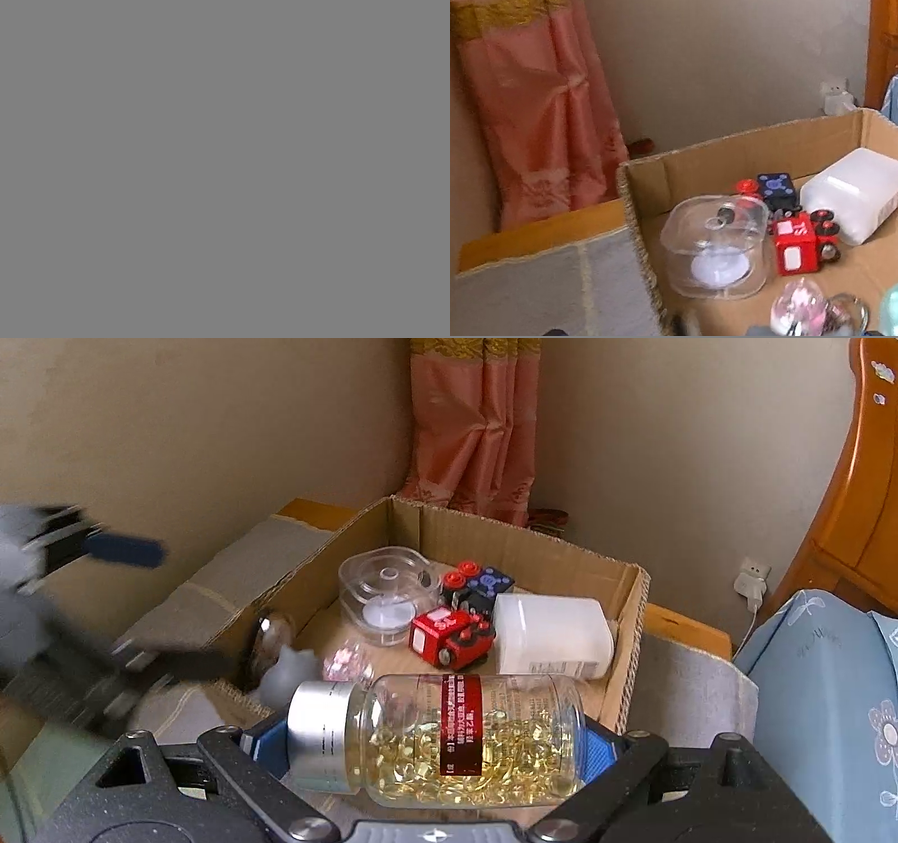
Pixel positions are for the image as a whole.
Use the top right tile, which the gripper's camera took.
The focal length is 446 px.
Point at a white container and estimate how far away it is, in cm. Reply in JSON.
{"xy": [857, 193], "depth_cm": 33.6}
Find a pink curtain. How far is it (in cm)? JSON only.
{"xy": [523, 68], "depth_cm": 63.0}
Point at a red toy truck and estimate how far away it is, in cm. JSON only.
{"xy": [800, 244], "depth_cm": 31.3}
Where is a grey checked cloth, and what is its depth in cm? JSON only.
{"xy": [601, 295], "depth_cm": 35.0}
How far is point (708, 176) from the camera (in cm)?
39.9
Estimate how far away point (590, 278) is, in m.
0.362
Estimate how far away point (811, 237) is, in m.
0.313
